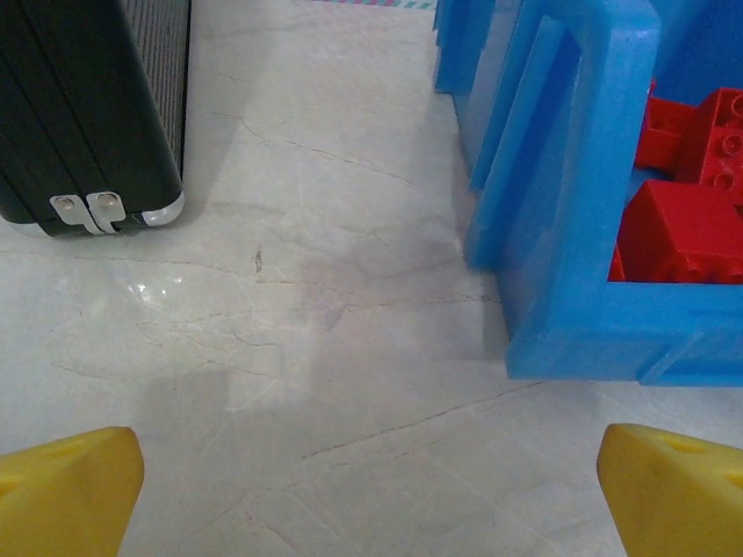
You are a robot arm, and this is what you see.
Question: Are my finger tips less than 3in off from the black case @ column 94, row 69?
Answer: No.

